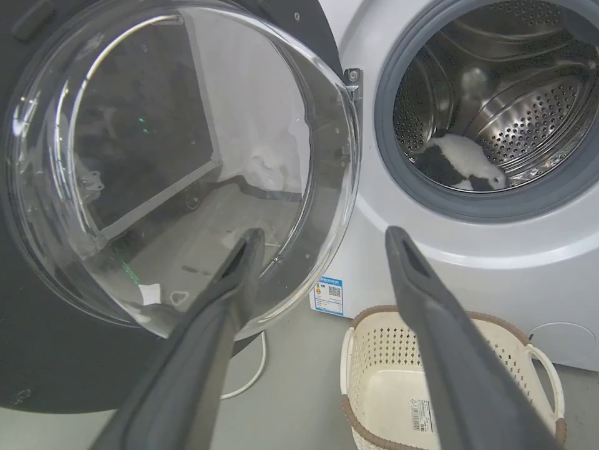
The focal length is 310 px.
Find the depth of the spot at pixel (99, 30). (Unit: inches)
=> 7.7 inches.
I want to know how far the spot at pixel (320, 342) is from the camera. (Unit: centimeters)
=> 69.9 centimeters.
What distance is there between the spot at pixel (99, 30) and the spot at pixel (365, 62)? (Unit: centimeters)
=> 33.9 centimeters.
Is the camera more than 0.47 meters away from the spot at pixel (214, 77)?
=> Nope.
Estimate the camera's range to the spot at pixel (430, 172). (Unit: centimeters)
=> 65.5 centimeters.
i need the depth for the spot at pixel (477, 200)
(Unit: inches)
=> 19.0 inches.
